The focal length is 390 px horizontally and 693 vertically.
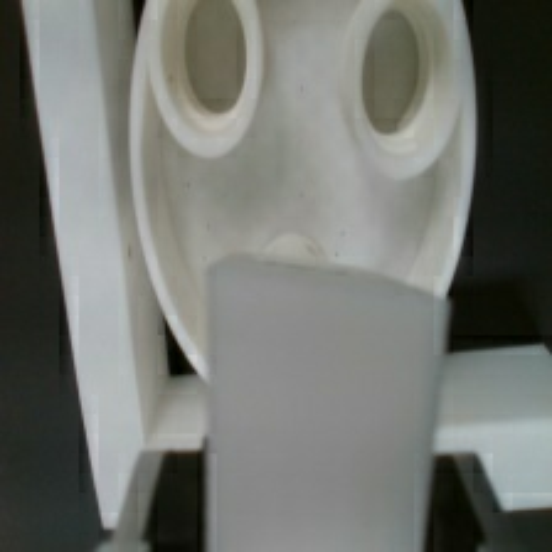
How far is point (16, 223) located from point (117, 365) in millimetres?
60

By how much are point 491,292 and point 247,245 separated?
0.10 m

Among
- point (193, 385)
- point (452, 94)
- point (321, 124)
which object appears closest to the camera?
point (452, 94)

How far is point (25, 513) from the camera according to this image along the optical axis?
0.583ft

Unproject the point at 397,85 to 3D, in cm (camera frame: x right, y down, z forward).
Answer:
(4.0, -3.6, 13.2)

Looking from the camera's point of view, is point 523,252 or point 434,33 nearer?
point 434,33

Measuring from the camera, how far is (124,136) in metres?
0.12

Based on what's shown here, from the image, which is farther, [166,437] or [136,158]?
[166,437]

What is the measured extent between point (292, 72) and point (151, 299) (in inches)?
2.70

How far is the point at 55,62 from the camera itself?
112mm

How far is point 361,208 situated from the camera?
138 mm

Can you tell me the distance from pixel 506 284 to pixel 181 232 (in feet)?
0.41

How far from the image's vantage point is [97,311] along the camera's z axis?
12.6cm

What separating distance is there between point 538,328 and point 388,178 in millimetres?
73

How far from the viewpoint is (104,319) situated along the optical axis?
127 millimetres

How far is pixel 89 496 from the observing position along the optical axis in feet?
0.57

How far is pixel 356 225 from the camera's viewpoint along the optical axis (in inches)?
5.49

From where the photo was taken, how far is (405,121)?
13.0 cm

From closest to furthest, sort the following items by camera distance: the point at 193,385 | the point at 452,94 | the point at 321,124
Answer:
the point at 452,94
the point at 321,124
the point at 193,385

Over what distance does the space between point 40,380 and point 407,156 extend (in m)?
0.15

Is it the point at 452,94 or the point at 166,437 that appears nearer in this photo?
the point at 452,94

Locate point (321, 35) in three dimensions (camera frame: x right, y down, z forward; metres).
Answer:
(0.014, -0.044, 0.129)

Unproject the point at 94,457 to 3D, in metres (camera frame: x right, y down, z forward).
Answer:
(-0.065, 0.036, 0.136)
